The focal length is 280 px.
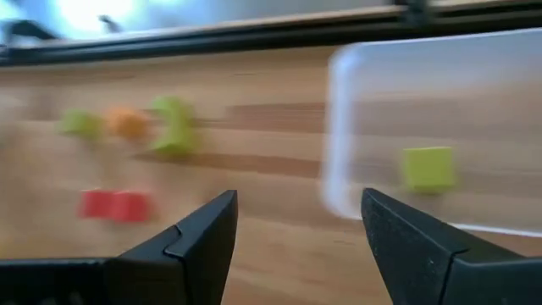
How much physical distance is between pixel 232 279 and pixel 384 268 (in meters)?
0.198

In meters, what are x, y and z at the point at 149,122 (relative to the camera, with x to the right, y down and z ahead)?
(-0.156, -0.038, 0.339)

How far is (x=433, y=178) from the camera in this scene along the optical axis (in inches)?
7.84

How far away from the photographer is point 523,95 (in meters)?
0.222

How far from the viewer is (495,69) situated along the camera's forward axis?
23.2 cm

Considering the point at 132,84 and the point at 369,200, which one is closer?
the point at 369,200

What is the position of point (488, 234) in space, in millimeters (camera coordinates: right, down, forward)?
(160, 61, 205)

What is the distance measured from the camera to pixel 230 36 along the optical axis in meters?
0.323

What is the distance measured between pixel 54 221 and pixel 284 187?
30.1 centimetres

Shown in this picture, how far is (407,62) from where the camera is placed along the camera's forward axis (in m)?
0.258

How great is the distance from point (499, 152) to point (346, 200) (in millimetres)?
126

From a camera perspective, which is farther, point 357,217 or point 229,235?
point 357,217

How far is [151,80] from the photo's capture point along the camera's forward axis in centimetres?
36.0

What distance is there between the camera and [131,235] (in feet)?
0.985

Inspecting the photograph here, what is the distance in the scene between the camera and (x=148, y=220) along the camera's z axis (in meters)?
0.299

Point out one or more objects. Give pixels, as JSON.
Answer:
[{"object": "clear tray", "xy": [525, 127]}]

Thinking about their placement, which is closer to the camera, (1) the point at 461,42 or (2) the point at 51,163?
(1) the point at 461,42

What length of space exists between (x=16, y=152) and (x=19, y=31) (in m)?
0.205
